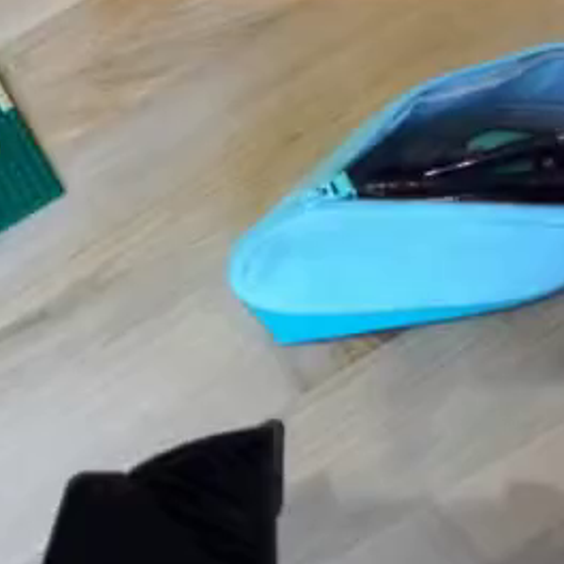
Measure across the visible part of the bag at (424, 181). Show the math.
Physical size: about 12.2 cm
Edge pixels: (390, 106), (483, 310)
Apparent size = sqrt((483 - 390)^2 + (310 - 106)^2) = 224 px
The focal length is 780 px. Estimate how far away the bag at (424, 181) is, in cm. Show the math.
Depth = focal length * physical size / apparent size = 780 * 12.2 / 224 = 42.5 cm
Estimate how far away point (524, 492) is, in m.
0.436
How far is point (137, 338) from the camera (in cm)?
48.0
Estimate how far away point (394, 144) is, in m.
0.415
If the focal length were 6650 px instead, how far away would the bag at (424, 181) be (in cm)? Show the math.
Depth = focal length * physical size / apparent size = 6650 * 12.2 / 224 = 362.2 cm
